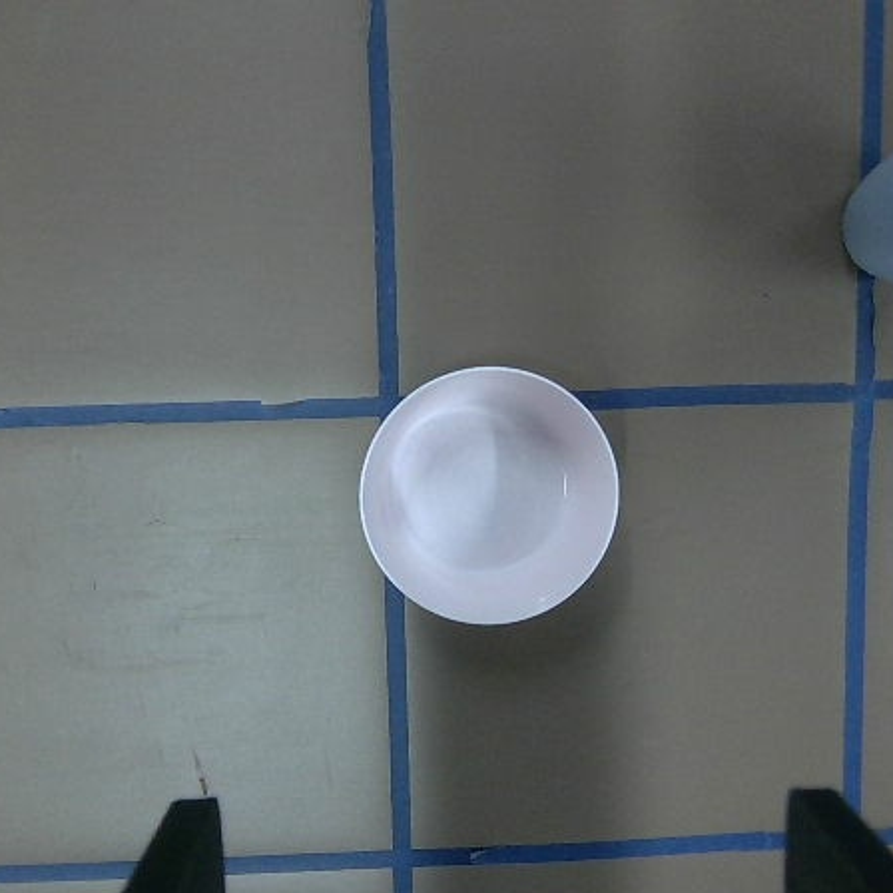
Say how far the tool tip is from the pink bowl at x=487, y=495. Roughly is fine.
310 mm
